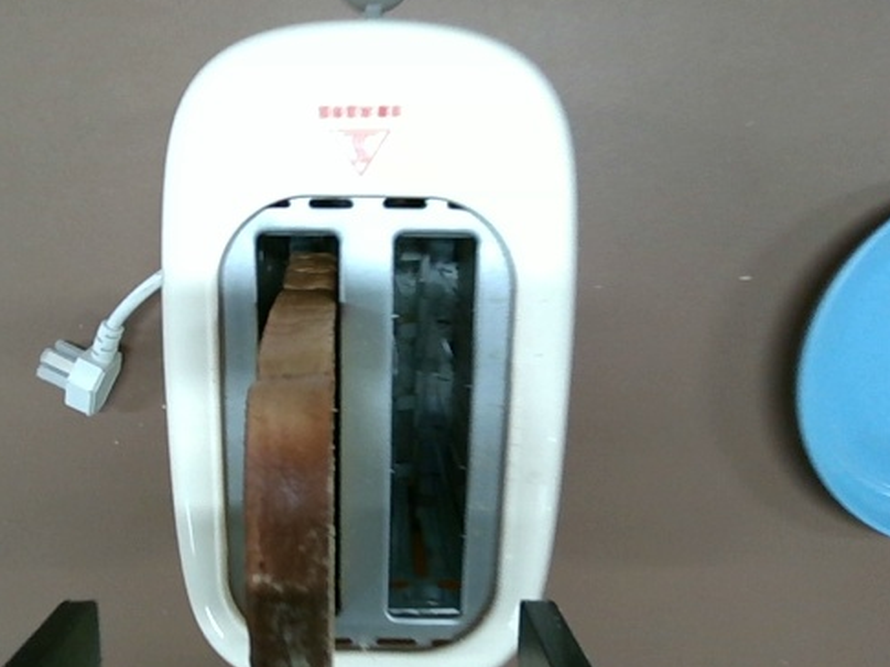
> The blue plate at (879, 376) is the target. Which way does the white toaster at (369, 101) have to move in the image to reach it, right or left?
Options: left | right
right
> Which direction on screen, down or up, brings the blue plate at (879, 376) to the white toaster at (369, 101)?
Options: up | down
up
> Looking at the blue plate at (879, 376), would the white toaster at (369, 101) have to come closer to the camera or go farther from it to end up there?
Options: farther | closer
farther
